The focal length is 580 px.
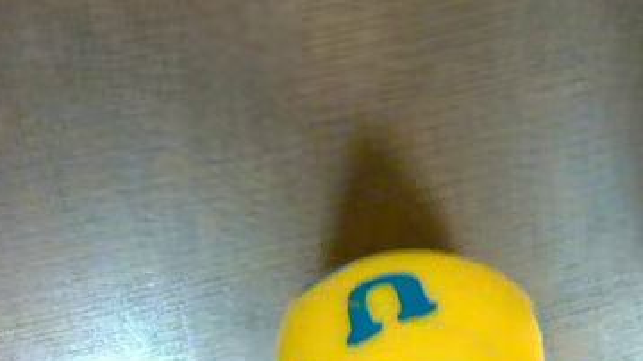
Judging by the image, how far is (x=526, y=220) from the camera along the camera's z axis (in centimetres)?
11.5

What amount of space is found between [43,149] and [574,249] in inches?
4.18

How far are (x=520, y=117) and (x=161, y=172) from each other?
0.226ft

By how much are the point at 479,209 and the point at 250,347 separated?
6.0cm

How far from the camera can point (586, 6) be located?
9.6 cm

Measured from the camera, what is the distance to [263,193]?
0.383 ft

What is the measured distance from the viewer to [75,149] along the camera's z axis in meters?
0.116

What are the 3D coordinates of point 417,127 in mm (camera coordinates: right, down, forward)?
(18, -10, 109)

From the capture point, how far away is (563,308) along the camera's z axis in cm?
12.3

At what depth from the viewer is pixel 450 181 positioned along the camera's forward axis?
112 mm

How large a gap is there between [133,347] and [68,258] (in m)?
0.025

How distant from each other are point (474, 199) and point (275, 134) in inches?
1.60

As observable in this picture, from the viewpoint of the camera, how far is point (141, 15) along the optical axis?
10.4 cm

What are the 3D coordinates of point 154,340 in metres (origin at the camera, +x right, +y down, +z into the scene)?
(-0.036, 0.035, 0.134)

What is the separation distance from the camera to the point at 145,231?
12.2 cm

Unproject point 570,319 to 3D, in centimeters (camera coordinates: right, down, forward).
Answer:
(5.7, 3.2, 12.4)

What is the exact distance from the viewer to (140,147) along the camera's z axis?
0.376 feet

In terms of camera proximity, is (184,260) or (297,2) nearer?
(297,2)
